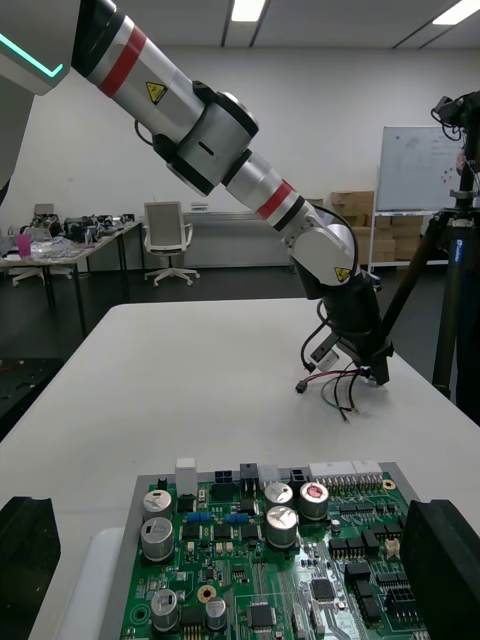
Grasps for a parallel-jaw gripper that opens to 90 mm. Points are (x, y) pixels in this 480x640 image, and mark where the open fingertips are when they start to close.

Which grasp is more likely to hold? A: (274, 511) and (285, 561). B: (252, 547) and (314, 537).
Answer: B

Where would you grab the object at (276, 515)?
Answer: [[256, 539], [306, 536]]

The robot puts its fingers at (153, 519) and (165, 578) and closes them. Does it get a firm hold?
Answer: No

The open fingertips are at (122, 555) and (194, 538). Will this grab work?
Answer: Yes

